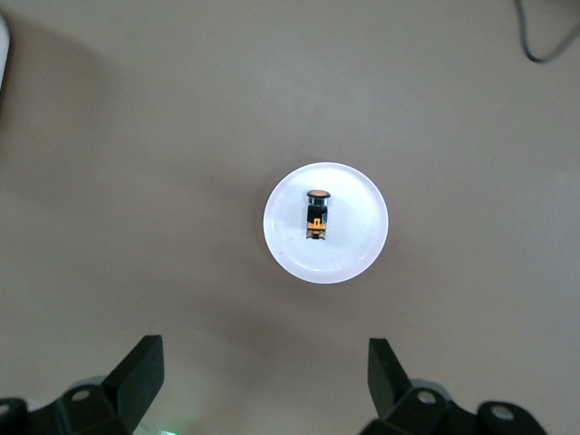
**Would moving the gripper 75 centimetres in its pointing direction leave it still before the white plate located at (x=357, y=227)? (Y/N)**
N

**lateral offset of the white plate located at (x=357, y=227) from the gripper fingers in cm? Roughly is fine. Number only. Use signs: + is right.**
11

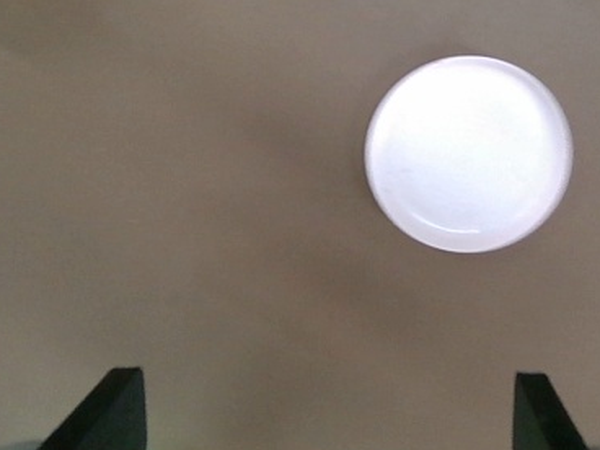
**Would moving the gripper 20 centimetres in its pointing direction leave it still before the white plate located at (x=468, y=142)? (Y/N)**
Y

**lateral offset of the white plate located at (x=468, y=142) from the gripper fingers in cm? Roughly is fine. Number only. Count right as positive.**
10

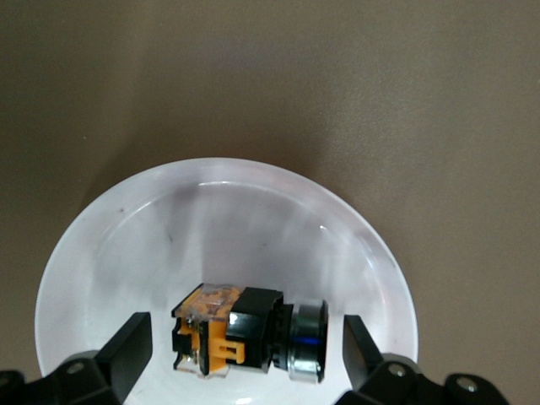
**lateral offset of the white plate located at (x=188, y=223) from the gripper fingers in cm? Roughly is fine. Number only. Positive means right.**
-3

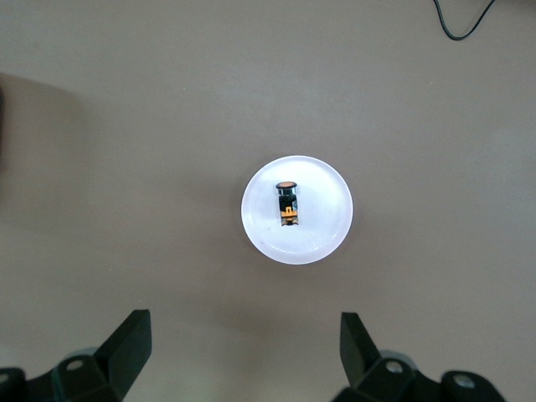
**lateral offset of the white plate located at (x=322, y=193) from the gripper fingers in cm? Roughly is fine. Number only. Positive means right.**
10

